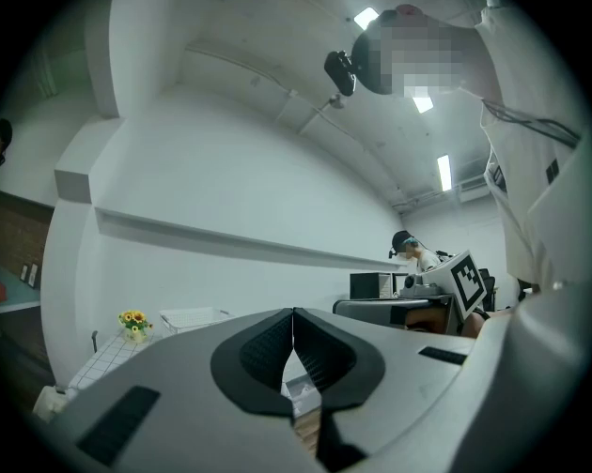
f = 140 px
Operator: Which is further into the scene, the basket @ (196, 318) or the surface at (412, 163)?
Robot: the surface at (412, 163)
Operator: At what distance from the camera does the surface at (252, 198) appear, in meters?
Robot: approximately 1.135 meters
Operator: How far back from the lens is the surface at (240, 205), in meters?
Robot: approximately 1.064 meters
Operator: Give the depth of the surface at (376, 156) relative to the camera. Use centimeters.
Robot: approximately 210.7 centimeters
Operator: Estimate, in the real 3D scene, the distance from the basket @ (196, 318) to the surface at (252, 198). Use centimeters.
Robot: approximately 96.0 centimeters
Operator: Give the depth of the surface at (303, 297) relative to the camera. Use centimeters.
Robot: approximately 139.9 centimeters
